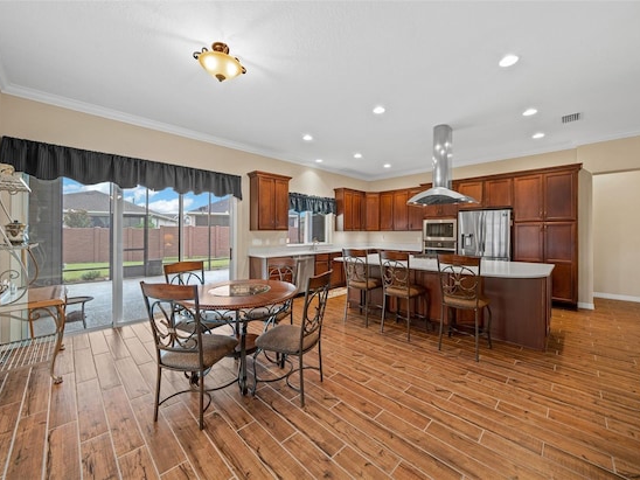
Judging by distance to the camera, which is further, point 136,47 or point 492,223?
point 492,223

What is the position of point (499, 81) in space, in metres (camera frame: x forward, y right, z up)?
(2.79, 1.84, 1.62)

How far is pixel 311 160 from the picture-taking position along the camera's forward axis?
6.04m

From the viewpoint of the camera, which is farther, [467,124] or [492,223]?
[492,223]

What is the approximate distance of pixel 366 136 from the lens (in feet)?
14.8

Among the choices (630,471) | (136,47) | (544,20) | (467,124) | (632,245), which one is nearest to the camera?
(630,471)

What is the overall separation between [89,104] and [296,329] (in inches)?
146

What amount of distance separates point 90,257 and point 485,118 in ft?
18.1

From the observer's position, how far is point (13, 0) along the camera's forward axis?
1.98 m

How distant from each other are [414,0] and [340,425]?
2.87 m

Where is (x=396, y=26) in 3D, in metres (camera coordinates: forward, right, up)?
(2.07, 0.58, 1.60)

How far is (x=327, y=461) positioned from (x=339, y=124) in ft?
12.6

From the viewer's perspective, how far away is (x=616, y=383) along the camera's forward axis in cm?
228

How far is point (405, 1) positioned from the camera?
185 cm

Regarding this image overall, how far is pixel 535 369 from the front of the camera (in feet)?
8.30

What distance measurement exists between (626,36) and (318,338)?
11.2 ft

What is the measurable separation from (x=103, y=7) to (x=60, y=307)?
7.76ft

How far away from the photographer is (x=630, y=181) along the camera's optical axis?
4.99m

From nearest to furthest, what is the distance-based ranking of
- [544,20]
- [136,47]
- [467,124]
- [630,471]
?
[630,471]
[544,20]
[136,47]
[467,124]

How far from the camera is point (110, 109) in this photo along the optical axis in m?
3.61

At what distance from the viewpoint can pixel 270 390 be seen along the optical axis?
229 cm

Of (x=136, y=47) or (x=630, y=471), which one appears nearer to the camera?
(x=630, y=471)

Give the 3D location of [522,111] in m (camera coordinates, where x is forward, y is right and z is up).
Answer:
(3.48, 2.60, 1.64)
